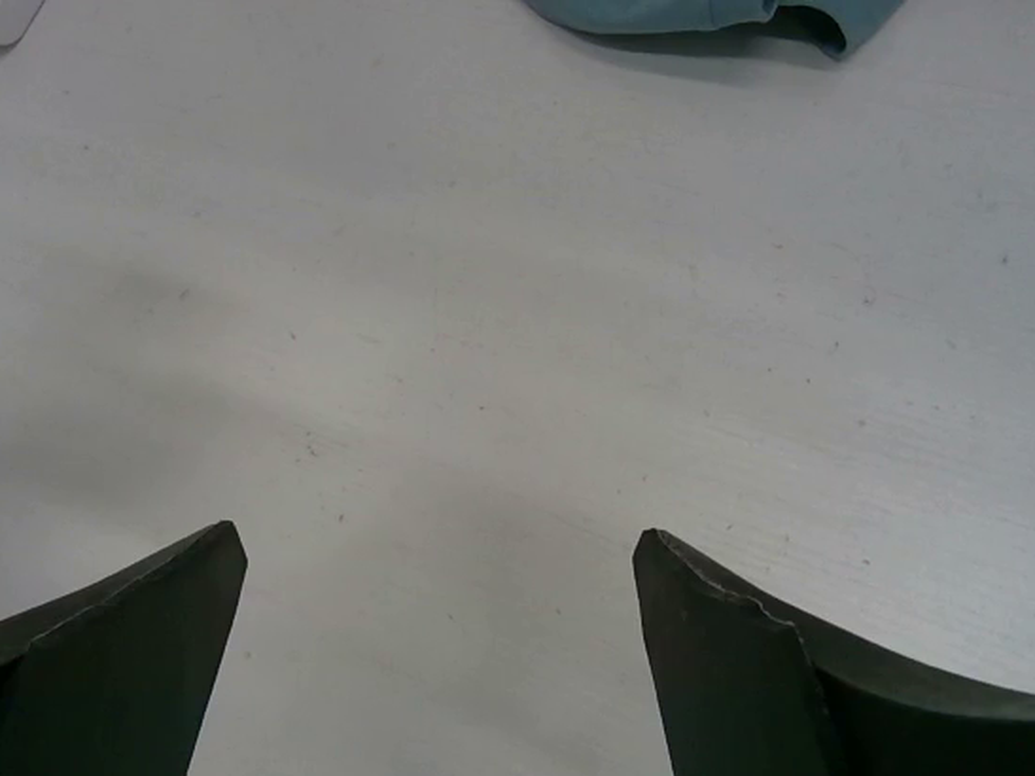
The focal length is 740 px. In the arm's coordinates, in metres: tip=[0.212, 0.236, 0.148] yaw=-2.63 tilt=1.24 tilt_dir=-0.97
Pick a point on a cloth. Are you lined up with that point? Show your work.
Cloth: pixel (856, 33)
Spot straight below the gripper: (547, 628)
Gap right in the picture ≈ 0.134 m
Gap up in the picture ≈ 0.223 m
Picture right, in the arm's axes = (cos(yaw), sin(yaw)) = (cos(-2.63), sin(-2.63)) = (-0.872, -0.490)
Picture up, in the arm's axes = (-sin(yaw), cos(yaw)) = (0.490, -0.872)
Move = gap right × picture right + gap up × picture up = 0.134 × (-0.872, -0.490) + 0.223 × (0.490, -0.872) = (-0.008, -0.260) m
Target = tip + move = (0.212, 0.236) + (-0.008, -0.260) = (0.204, -0.024) m
Length of the move = √((-0.008)² + (-0.260)²) = 0.260 m
Lined up (within 0.02 m)? 0.260 ≥ 0.02, so no
